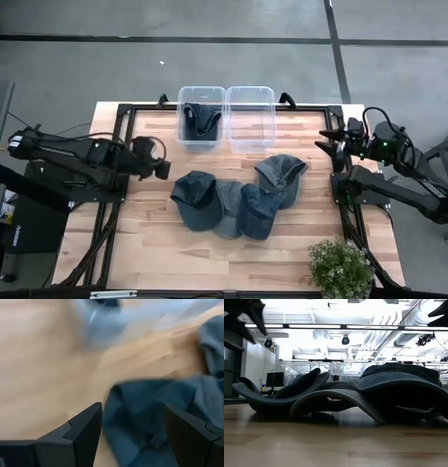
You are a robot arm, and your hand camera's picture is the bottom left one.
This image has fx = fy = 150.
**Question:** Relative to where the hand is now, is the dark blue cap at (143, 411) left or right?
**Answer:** Right.

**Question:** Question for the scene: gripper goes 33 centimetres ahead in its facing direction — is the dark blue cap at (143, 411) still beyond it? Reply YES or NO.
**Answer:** NO.

